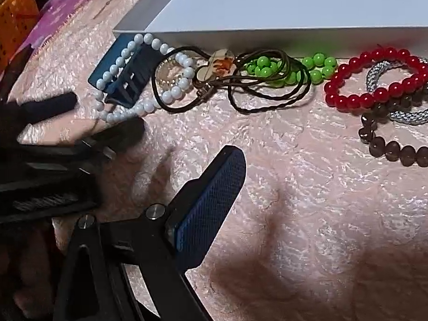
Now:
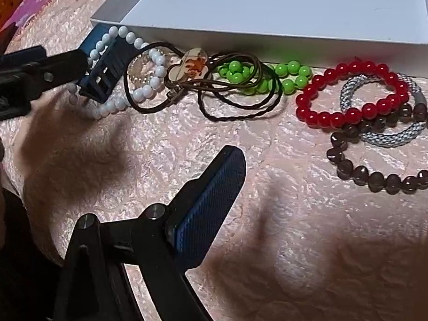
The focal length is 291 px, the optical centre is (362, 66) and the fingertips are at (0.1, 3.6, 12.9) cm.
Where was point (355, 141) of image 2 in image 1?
[384, 121]
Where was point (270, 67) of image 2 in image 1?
[297, 60]
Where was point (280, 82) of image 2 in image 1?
[308, 73]
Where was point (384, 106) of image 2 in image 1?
[409, 84]
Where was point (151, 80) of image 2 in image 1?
[179, 81]
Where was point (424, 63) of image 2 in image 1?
out of view
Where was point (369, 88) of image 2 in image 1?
[392, 73]
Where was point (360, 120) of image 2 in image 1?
[388, 99]
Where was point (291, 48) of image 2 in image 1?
[315, 40]
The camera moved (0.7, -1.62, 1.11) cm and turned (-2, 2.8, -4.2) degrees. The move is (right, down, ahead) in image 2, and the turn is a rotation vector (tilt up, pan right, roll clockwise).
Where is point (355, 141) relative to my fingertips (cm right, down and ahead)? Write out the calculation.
Match in image 1: (384, 121)
Lens distortion: small
With the camera's turn undone = (384, 121) rotated by (2, -2.8, 4.2) degrees = (366, 111)
Shift in y = 111 - 141 = -30 px
Pixels from centre = 111 - 66 = 45 px
Depth = (focal length * move down - pixels from centre * move ahead) / shift = (291 * (-1.62) - 45 * 1.11) / (-30) = (-471.42 - 49.95) / (-30) = -521.37 / (-30) = 17.4 cm
Right of the camera = (x - centre x) * depth / focal length = (355 - 362) * 17.4 / 291 = -0.4 cm
Down from the camera = (y - centre y) * depth / focal length = (141 - 66) * 17.4 / 291 = 4.5 cm
From the fingertips = (right, down, depth) - fingertips = (-0.4, 4.5, 17.4) - (0.1, 3.6, 12.9) = (-0.5, 0.9, 4.5) cm
Between the fingers? no
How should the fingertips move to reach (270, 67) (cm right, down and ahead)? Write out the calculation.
Match in image 1: (297, 60)
Lens distortion: small
With the camera's turn undone = (297, 60) rotated by (2, -2.8, 4.2) degrees = (283, 44)
Shift in y = 44 - 67 = -23 px
Pixels from centre = 44 - 66 = -22 px
Depth = (focal length * move down - pixels from centre * move ahead) / shift = (291 * (-1.62) - (-22) * 1.11) / (-23) = (-471.42 - (-24.42)) / (-23) = -447 / (-23) = 19.4 cm
Right of the camera ~ -6.3 cm
Down from the camera ~ 0.1 cm
From the fingertips = (right, down, depth) - fingertips = (-6.3, 0.1, 19.4) - (0.1, 3.6, 12.9) = (-6.4, -3.5, 6.5) cm
Between the fingers? no
